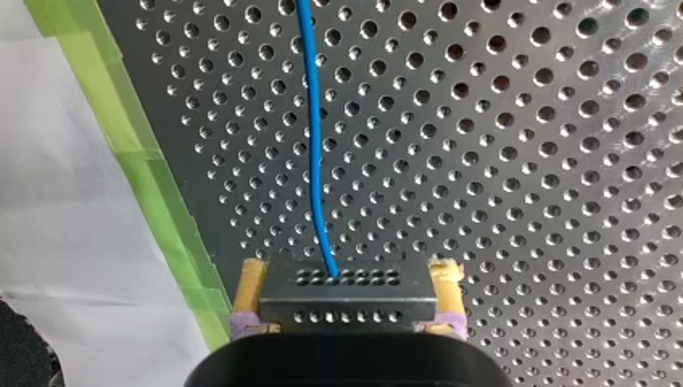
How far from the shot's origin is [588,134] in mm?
252

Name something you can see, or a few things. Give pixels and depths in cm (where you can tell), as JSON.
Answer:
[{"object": "grey metal connector", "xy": [347, 305], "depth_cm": 10.8}, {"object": "blue cable", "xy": [313, 137]}]

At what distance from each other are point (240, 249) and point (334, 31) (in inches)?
7.06

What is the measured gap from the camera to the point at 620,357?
33.0cm

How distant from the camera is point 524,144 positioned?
26.3 cm

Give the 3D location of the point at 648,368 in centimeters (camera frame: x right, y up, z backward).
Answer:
(20.7, -10.9, -32.9)

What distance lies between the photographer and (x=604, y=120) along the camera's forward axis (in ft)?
0.806

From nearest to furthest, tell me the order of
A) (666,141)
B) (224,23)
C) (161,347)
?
(666,141)
(224,23)
(161,347)

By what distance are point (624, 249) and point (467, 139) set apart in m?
0.114

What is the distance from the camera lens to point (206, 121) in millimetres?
307

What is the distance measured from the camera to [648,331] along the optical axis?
1.024ft

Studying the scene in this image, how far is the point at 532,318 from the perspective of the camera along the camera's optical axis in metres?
0.330

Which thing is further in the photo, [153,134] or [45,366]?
[45,366]

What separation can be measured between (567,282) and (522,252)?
0.036m

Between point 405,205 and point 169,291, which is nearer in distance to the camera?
point 405,205

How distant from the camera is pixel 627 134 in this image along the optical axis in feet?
0.819

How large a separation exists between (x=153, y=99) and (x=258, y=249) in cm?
12.5

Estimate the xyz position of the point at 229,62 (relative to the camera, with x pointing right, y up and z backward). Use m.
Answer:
(-0.065, 0.083, -0.280)
